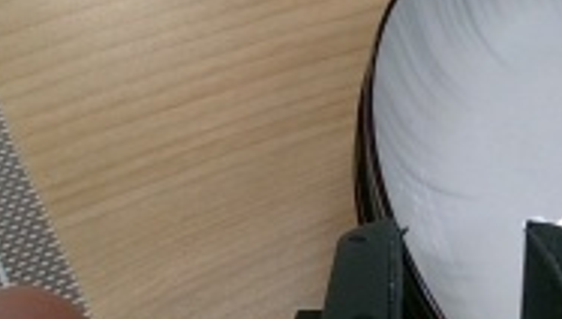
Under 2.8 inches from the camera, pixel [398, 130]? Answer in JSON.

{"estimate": false}

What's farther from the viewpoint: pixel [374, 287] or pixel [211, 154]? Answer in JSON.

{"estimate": "pixel [211, 154]"}

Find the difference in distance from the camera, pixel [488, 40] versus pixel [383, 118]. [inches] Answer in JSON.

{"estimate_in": 1.3}

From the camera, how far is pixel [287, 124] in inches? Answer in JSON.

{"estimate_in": 7.2}

